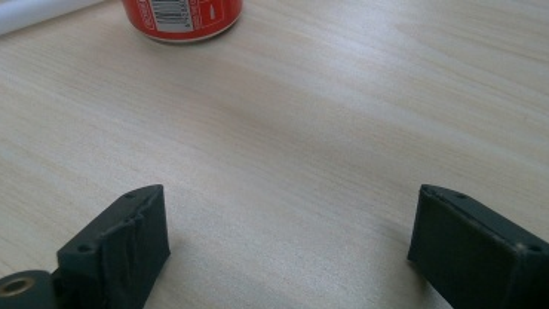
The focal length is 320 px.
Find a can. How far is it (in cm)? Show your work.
Pixel: (172, 20)
Opposite edges: (131, 21), (235, 21)
Apparent size = 235 - 131 = 104 px
Actual size: about 4.7 cm
Depth = focal length * actual size / apparent size = 320 * 4.7 / 104 = 14.5 cm
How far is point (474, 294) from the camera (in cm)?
6.9
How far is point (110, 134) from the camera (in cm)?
12.6
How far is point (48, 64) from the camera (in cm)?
14.5
